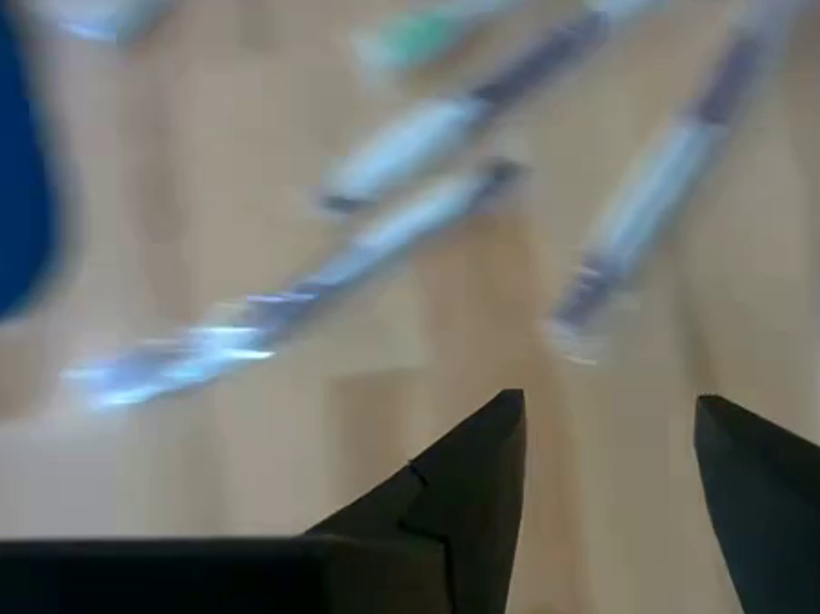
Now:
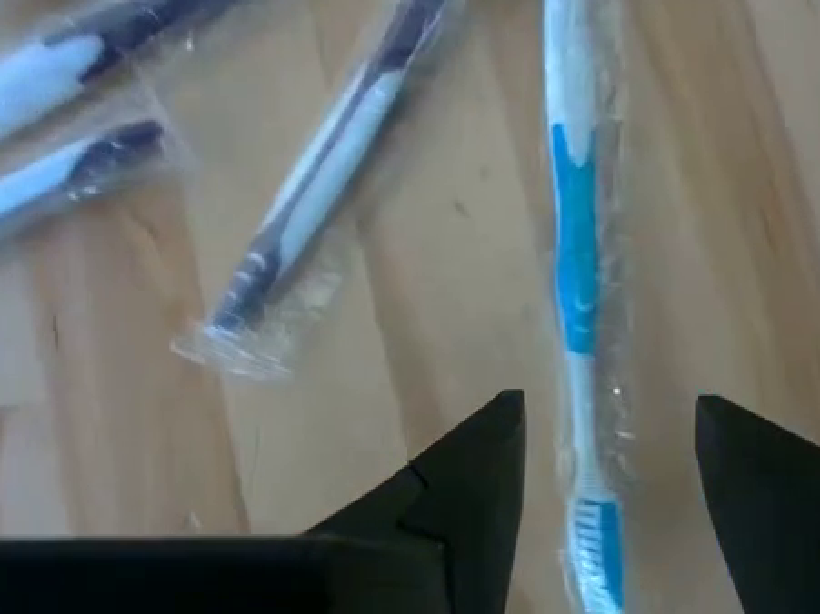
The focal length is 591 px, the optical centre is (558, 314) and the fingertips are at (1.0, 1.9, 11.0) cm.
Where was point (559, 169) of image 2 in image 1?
out of view
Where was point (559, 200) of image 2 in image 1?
out of view
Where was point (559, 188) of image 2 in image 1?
out of view
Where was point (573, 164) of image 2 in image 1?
out of view
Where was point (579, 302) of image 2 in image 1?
out of view
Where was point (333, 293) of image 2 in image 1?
[643, 300]
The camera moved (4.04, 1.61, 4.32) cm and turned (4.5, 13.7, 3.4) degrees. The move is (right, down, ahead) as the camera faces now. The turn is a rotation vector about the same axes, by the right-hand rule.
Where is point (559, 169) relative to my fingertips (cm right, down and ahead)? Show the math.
Match in image 1: out of view, so can't triangulate
Depth ≈ 15.5 cm
Right of the camera = (x - centre x) * depth / focal length = (559 - 558) * 15.5 / 591 = 0.0 cm
Down from the camera = (y - centre y) * depth / focal length = (169 - 314) * 15.5 / 591 = -3.8 cm
From the fingertips = (right, down, depth) - fingertips = (0.0, -3.8, 15.5) - (1.0, 1.9, 11.0) = (-1.0, -5.7, 4.5) cm
Would the fingertips close on that exact spot? no
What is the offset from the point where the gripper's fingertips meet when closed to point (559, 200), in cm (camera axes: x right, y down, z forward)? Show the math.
Match in image 1: out of view, so can't triangulate
Depth ≈ 15.5 cm
Right of the camera = (x - centre x) * depth / focal length = (559 - 558) * 15.5 / 591 = 0.0 cm
Down from the camera = (y - centre y) * depth / focal length = (200 - 314) * 15.5 / 591 = -3.0 cm
From the fingertips = (right, down, depth) - fingertips = (0.0, -3.0, 15.5) - (1.0, 1.9, 11.0) = (-1.0, -4.9, 4.5) cm
Would the fingertips close on that exact spot? no
